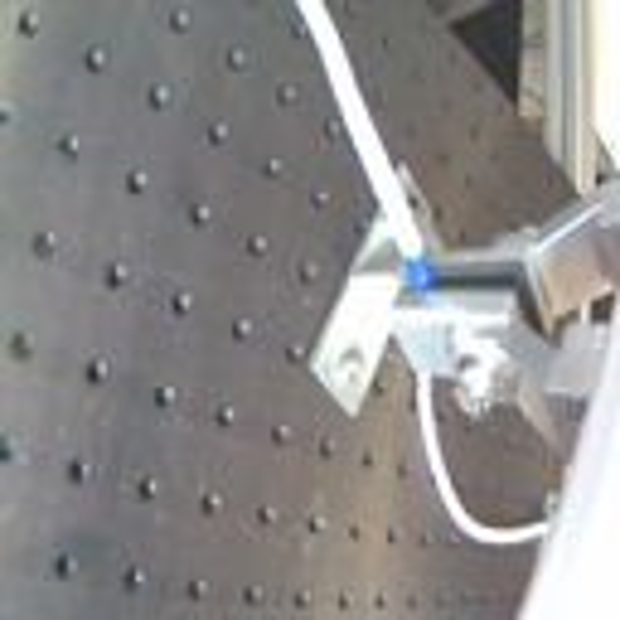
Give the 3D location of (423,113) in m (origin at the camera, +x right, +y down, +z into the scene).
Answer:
(0.059, -0.073, 0.243)

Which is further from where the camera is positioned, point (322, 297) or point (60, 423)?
point (322, 297)

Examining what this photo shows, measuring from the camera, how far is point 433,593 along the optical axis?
241 mm

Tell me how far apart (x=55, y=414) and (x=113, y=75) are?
0.083 metres

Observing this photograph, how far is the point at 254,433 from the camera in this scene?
0.597ft

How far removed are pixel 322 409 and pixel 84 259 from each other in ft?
0.331

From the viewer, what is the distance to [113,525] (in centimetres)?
15.0

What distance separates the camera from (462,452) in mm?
256

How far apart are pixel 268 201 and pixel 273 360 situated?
4.5 centimetres

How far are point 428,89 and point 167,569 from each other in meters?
0.205

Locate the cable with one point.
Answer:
(360,108)

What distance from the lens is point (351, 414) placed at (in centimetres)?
20.8

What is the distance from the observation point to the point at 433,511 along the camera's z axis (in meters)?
0.241

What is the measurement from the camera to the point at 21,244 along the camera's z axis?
135 mm

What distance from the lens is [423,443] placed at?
0.775 ft

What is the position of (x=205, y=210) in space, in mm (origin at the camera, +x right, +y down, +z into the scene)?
(-34, -26, 172)

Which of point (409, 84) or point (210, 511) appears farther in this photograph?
point (409, 84)

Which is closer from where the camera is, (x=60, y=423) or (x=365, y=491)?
(x=60, y=423)
